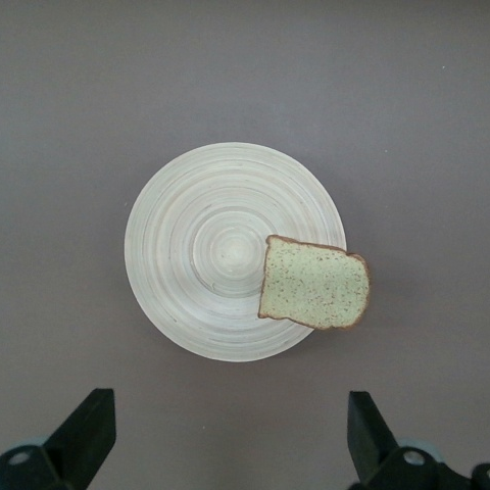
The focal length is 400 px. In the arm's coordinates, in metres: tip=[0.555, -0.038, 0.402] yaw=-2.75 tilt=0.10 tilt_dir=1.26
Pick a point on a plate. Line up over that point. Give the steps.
Plate: pixel (201, 219)
Spot straight below the gripper: (269, 248)
Gap right in the picture ≈ -0.096 m
Gap up in the picture ≈ 0.038 m
Picture right, in the arm's axes = (cos(yaw), sin(yaw)) = (cos(-2.75), sin(-2.75)) = (-0.924, -0.382)
Picture up, in the arm's axes = (-sin(yaw), cos(yaw)) = (0.382, -0.924)
Move = gap right × picture right + gap up × picture up = -0.096 × (-0.924, -0.382) + 0.038 × (0.382, -0.924) = (0.103, 0.002) m
Target = tip + move = (0.555, -0.038) + (0.103, 0.002) = (0.658, -0.036) m
Distance to move = √(0.103² + 0.002²) = 0.103 m
Lined up already (within 0.02 m)? 0.103 ≥ 0.02, so no
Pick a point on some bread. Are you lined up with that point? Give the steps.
Bread: pixel (314, 285)
Spot straight below the gripper: (269, 248)
Gap right in the picture ≈ 0.059 m
Gap up in the picture ≈ -0.046 m
Picture right, in the arm's axes = (cos(yaw), sin(yaw)) = (cos(-2.75), sin(-2.75)) = (-0.924, -0.382)
Picture up, in the arm's axes = (-sin(yaw), cos(yaw)) = (0.382, -0.924)
Move = gap right × picture right + gap up × picture up = 0.059 × (-0.924, -0.382) + (-0.046) × (0.382, -0.924) = (-0.072, 0.020) m
Target = tip + move = (0.555, -0.038) + (-0.072, 0.020) = (0.483, -0.018) m
Distance to move = √((-0.072)² + 0.020²) = 0.075 m
Lined up (within 0.02 m)? 0.075 ≥ 0.02, so no
